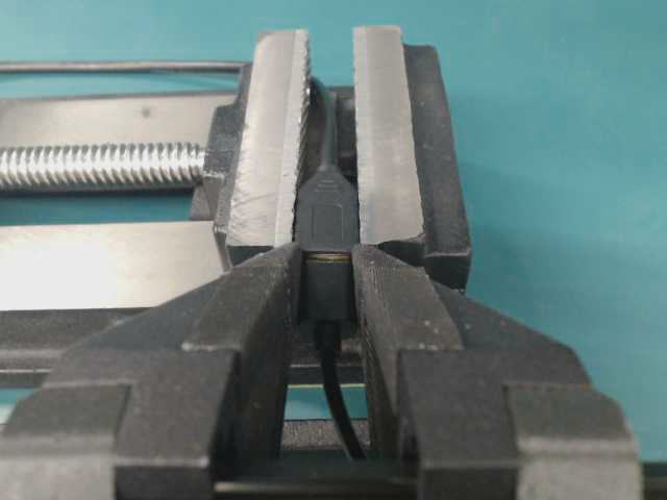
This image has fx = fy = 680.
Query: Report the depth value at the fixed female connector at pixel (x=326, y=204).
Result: The depth is 7.8 in.
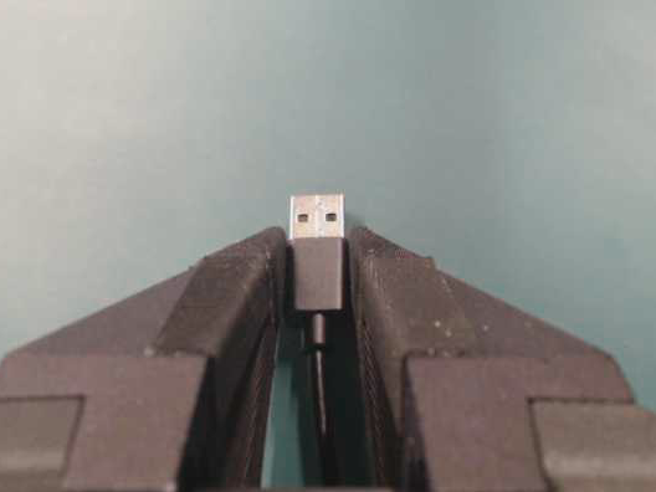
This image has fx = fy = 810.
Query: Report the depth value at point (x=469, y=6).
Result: The depth is 8.0 in.
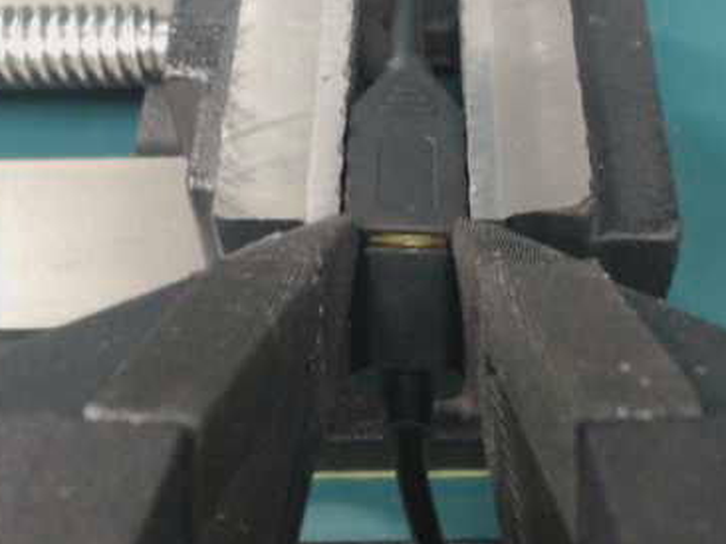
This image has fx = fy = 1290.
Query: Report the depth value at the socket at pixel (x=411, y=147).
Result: The depth is 7.6 in.
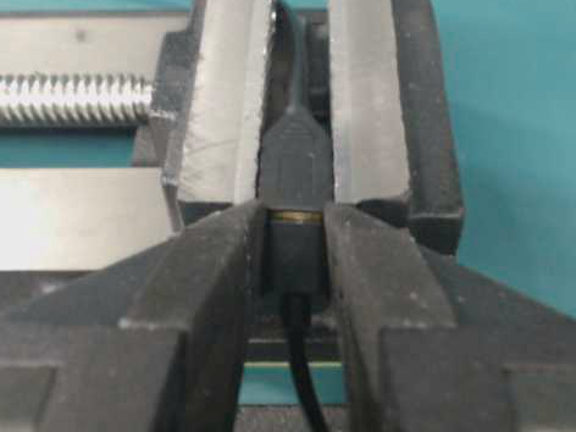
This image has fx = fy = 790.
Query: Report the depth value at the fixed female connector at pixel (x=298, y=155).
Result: The depth is 7.8 in.
